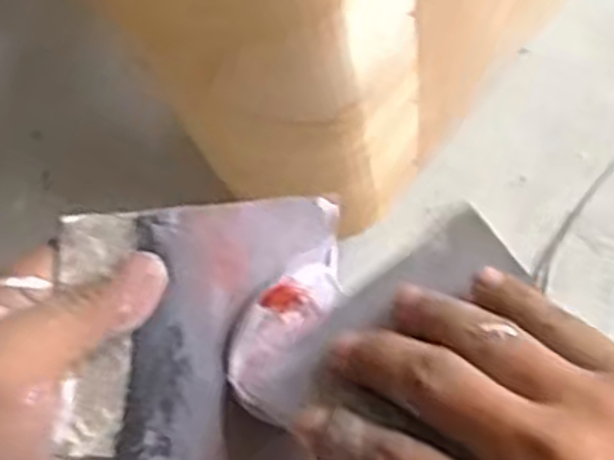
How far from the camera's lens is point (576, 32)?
1439mm

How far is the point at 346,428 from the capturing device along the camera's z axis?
298 millimetres

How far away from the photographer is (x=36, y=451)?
0.312m

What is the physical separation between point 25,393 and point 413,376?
0.118 metres

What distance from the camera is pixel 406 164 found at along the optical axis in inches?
54.15

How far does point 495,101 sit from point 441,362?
1.172 metres

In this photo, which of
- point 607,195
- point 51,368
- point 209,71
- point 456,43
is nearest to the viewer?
point 51,368

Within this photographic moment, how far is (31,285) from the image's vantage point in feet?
1.086

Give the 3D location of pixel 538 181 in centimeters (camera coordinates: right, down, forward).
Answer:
(34.6, -7.2, 138.4)

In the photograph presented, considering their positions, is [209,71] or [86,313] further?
[209,71]

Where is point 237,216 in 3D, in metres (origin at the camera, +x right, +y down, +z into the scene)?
(-0.025, -0.005, 0.348)

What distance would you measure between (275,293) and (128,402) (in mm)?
63

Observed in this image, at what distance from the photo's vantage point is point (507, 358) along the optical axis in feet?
0.944

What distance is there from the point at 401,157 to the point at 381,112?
23.8 centimetres

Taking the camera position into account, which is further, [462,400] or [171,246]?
[171,246]

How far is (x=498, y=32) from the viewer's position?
1.321 metres

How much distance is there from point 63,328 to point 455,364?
12.5cm

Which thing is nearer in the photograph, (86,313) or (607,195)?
(86,313)

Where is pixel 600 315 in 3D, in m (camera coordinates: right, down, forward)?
(0.421, 0.123, 1.326)

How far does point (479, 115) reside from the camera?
1403 mm

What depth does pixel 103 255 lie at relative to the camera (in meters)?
0.340

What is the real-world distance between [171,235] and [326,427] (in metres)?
0.091

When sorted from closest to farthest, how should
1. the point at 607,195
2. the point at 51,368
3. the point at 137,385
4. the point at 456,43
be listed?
1. the point at 51,368
2. the point at 137,385
3. the point at 456,43
4. the point at 607,195
